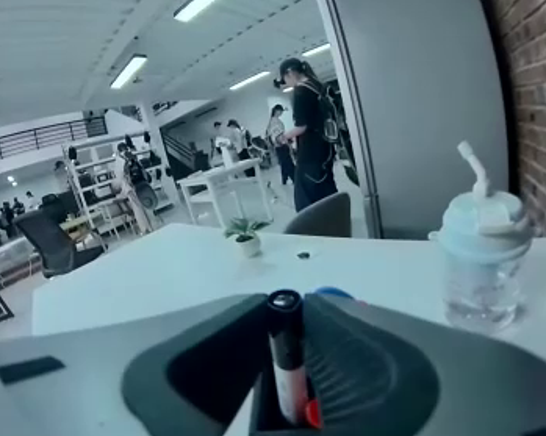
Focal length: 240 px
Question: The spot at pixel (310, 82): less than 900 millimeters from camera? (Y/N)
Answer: N

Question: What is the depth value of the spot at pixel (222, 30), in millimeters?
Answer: 3157 millimeters

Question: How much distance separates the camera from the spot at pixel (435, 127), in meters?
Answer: 0.650 meters

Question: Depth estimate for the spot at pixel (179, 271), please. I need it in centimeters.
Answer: 59.9 centimeters

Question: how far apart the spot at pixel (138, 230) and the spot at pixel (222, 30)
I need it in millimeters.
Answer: 3847 millimeters

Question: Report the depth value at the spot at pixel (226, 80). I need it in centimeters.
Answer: 425.4 centimeters

